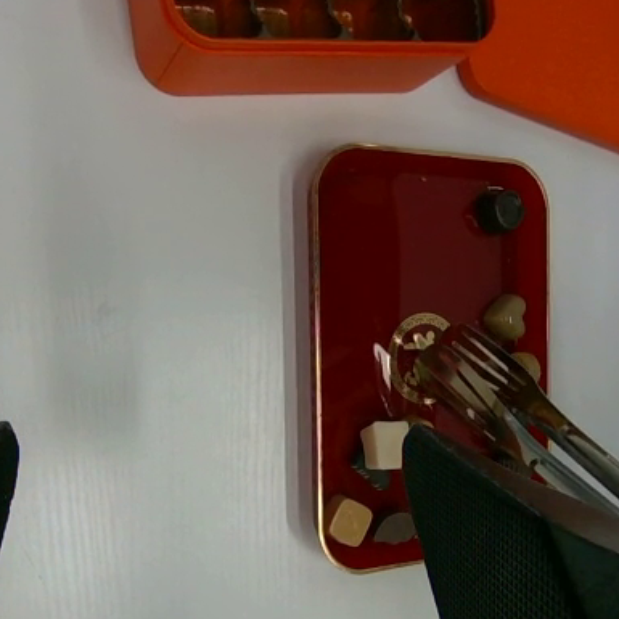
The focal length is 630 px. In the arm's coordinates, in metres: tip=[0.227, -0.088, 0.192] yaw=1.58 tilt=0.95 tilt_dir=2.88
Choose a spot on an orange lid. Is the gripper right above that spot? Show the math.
Orange lid: at (581, 55)
Where the gripper would land: (91, 409)
Gap right in the image ≈ 0.327 m
Gap up in the image ≈ 0.233 m
Image right, in the arm's axes = (cos(yaw), sin(yaw)) = (cos(1.58), sin(1.58)) = (-0.009, 1.000)
Image up, in the arm's axes = (-sin(yaw), cos(yaw)) = (-1.000, -0.009)
Move = gap right * image right + gap up * image up = 0.327 * (-0.009, 1.000) + 0.233 * (-1.000, -0.009) = (-0.236, 0.325) m
Goal = tip + move = (0.227, -0.088) + (-0.236, 0.325) = (-0.009, 0.237) m
Length of the move = sqrt((-0.236)^2 + 0.325^2) = 0.402 m
Lined up (within 0.02 m)? 0.402 >= 0.02, so no
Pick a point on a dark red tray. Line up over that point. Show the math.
Dark red tray: at (402, 250)
Where the gripper would land: (91, 409)
Gap right in the image ≈ 0.184 m
Gap up in the image ≈ 0.091 m
Image right, in the arm's axes = (cos(yaw), sin(yaw)) = (cos(1.58), sin(1.58)) = (-0.009, 1.000)
Image up, in the arm's axes = (-sin(yaw), cos(yaw)) = (-1.000, -0.009)
Move = gap right * image right + gap up * image up = 0.184 * (-0.009, 1.000) + 0.091 * (-1.000, -0.009) = (-0.093, 0.183) m
Goal = tip + move = (0.227, -0.088) + (-0.093, 0.183) = (0.134, 0.095) m
Length of the move = sqrt((-0.093)^2 + 0.183^2) = 0.205 m
Lined up before the move (within 0.02 m)? 0.205 >= 0.02, so no
